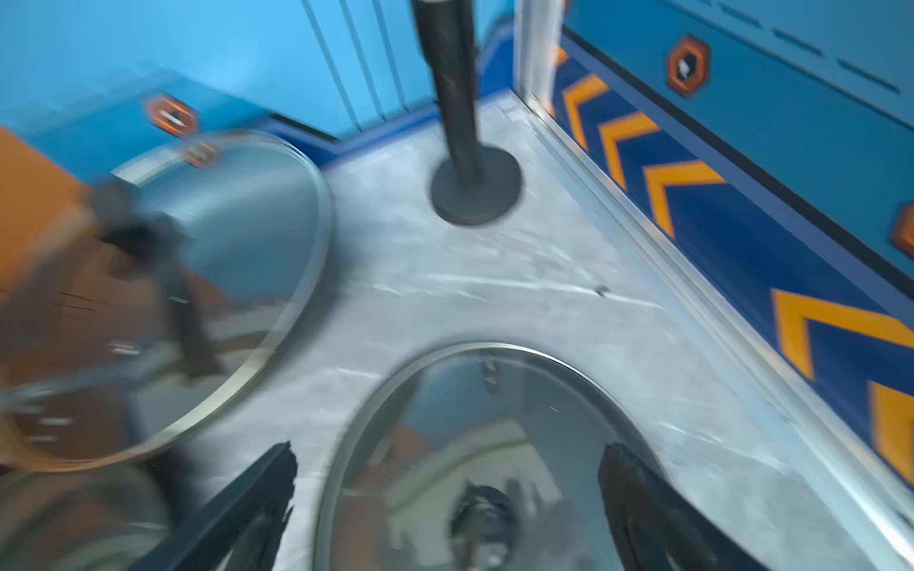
The lid at [461, 480]: does the gripper go up or down in its camera picture to point straight at it? Reply in plain English.
Answer: Down, in the camera frame.
Camera view: the lid at [461, 480] left or right of the gripper? Reply in plain English.
Answer: From what I can see, right.
Would the gripper still be short of the lid at [461, 480] after advancing 22 centimeters in the direction it points? Return a boolean.
Answer: false
